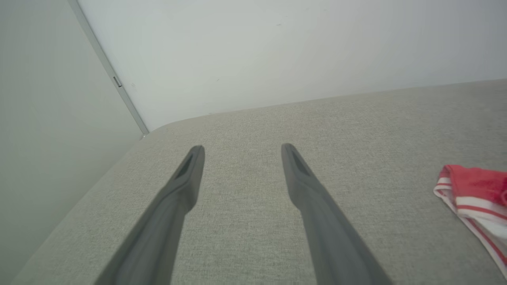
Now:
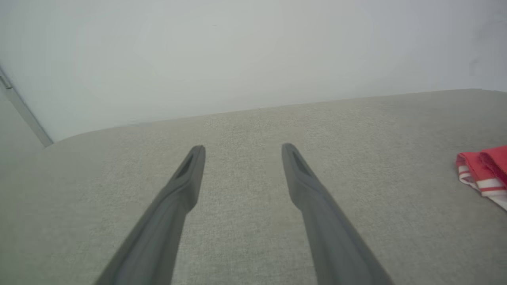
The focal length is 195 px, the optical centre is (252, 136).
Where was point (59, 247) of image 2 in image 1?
hidden
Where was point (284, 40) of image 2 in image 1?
[354, 30]
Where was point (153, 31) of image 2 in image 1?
[232, 33]
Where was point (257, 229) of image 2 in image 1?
[348, 191]
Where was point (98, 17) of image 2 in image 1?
[189, 25]
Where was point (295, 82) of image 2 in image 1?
[364, 72]
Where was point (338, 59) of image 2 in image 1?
[414, 45]
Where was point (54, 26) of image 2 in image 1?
[155, 35]
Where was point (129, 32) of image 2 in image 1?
[213, 36]
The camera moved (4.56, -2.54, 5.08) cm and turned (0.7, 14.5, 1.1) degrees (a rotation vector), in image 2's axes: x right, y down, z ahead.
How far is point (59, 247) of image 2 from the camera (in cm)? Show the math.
Same point in image 1: hidden, so can't triangulate
Depth ≈ 18.0 cm
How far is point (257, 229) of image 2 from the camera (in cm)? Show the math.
Same point in image 1: (348, 191)
Lens distortion: small
Without the rotation = (348, 191) rotated by (-0.7, -14.5, -1.1) degrees = (294, 188)
Parallax in y = 188 - 229 = -41 px
Pixels from centre = 188 - 136 = 52 px
Depth = (focal length · move down - pixels from centre · move ahead) / parallax = (195 · (-2.54) - 52 · 5.08) / (-41) = (-495.3 - 264.16) / (-41) = -759.46 / (-41) = 18.5 cm
